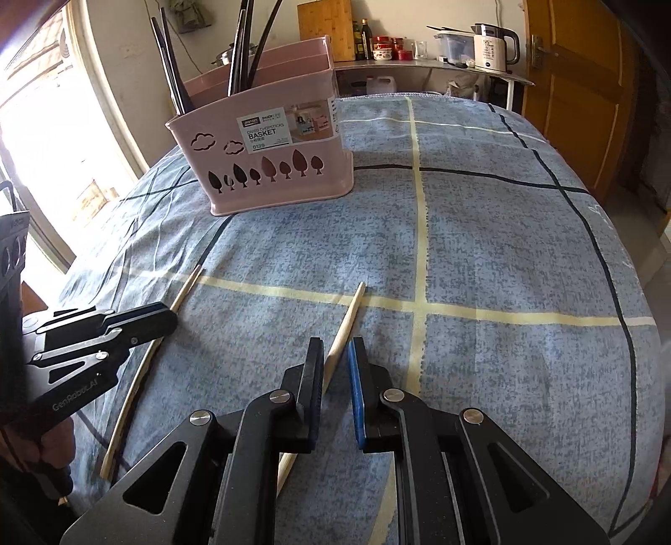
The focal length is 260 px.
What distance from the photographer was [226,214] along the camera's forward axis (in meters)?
0.229

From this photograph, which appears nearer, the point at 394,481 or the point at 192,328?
the point at 394,481

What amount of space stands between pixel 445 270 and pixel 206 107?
0.206 meters

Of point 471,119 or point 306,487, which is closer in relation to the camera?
point 306,487

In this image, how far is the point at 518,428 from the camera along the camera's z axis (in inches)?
3.34

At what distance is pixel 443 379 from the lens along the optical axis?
0.361 feet

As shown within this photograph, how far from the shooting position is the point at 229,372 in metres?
0.132

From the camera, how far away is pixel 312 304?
0.492 feet

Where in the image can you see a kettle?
(493,44)

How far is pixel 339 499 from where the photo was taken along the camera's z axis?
0.084m

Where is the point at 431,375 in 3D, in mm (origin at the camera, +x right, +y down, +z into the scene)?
(47, 45, 112)

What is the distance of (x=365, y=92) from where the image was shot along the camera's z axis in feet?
3.690

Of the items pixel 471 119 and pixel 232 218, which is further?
pixel 471 119

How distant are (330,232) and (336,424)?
128mm

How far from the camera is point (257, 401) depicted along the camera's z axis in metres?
0.074

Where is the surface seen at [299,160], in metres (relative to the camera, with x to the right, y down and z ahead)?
(-0.028, -0.098, 0.192)

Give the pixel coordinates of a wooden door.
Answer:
(579, 84)

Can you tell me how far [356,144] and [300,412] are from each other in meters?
0.283

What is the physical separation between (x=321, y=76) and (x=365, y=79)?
1.349 m
